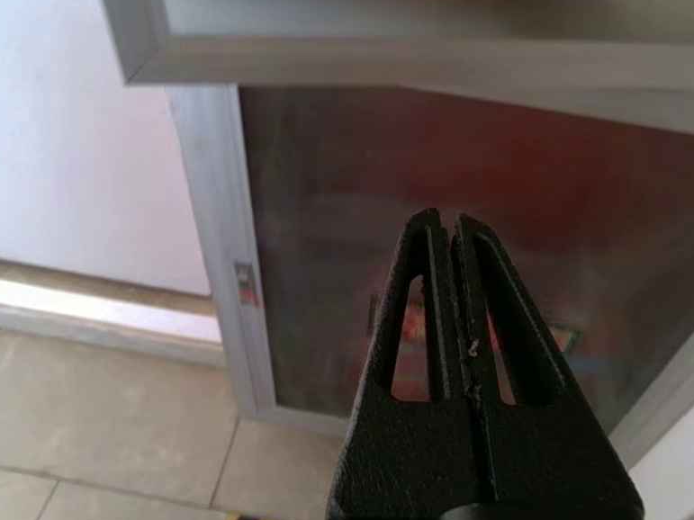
(1) camera-to-spot at pixel (205, 370) minus camera-to-spot at pixel (605, 345)?
A) 60 centimetres
B) 241 centimetres
C) 95 centimetres
D) 152 centimetres
Solution: A
(2) Which lies at a shorter distance from the camera: the spot at pixel (357, 262) or the spot at pixel (193, 19)?
A) the spot at pixel (193, 19)
B) the spot at pixel (357, 262)
Solution: A
(3) How far away does the spot at pixel (283, 173) sit from the point where this was shot?
A) 60 centimetres
B) 31 centimetres
Solution: A
(4) Between the spot at pixel (384, 91) and the spot at pixel (133, 501), which is further from where the shot was taken?
A) the spot at pixel (384, 91)
B) the spot at pixel (133, 501)
Solution: B
(5) Next, the distance between the spot at pixel (357, 262) and the spot at pixel (133, 501).
A) 73 centimetres
B) 130 centimetres
Solution: A
